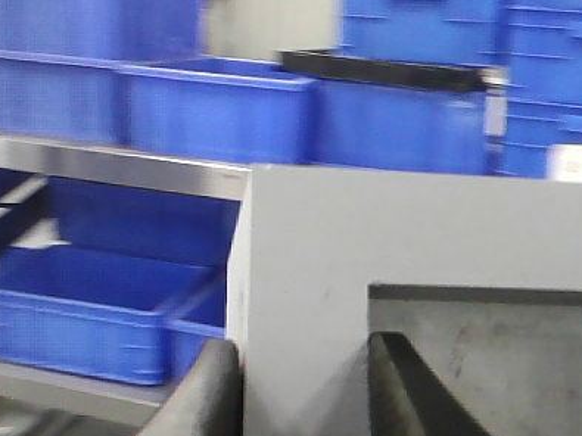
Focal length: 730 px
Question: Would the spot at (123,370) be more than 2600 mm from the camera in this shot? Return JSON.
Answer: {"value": false}

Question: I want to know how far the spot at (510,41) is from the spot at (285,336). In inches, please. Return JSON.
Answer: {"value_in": 45.2}

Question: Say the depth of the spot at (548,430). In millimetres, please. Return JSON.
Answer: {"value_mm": 136}

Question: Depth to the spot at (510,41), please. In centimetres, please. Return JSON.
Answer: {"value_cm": 116.9}

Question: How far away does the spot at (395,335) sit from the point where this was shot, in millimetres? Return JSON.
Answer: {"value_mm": 118}

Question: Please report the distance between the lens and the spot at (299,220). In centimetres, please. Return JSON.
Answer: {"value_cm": 13.2}

